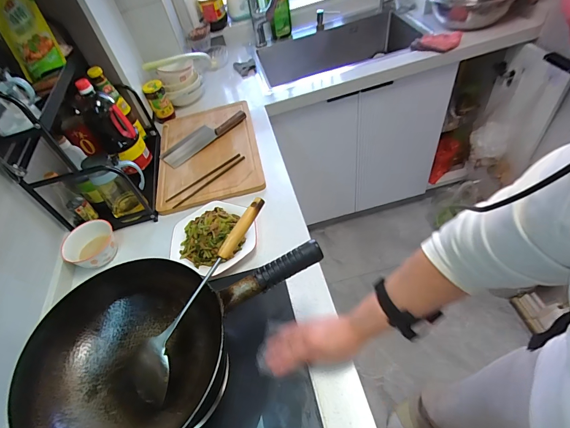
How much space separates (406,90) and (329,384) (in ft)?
3.44

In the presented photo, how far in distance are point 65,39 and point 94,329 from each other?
0.71 m

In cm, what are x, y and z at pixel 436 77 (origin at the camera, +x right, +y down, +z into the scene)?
(52.3, -46.9, 119.3)

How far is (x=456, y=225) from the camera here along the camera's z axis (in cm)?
40.4

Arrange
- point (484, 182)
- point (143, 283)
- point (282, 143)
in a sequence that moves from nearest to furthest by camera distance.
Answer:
1. point (143, 283)
2. point (282, 143)
3. point (484, 182)

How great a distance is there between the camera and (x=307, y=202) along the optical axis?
60.53 inches

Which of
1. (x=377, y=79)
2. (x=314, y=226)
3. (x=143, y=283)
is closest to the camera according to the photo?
(x=143, y=283)

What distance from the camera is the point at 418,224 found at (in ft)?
5.57

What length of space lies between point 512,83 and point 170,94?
4.031 feet

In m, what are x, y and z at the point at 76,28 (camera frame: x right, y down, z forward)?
(-0.515, -0.453, 0.813)

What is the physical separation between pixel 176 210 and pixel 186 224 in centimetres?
8.7

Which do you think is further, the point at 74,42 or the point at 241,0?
the point at 241,0

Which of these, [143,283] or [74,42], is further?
[74,42]

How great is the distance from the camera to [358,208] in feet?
5.43

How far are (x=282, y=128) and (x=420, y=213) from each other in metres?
0.91

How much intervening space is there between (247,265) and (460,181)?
4.278 ft

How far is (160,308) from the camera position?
574 mm

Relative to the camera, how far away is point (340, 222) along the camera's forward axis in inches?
66.21

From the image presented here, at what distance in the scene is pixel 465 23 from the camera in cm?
118.1

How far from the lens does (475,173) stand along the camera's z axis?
1.55 m

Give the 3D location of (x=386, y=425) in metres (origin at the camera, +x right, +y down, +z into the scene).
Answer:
(0.349, 0.731, 1.081)

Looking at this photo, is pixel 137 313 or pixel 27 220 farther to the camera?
pixel 27 220

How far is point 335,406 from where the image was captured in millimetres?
504
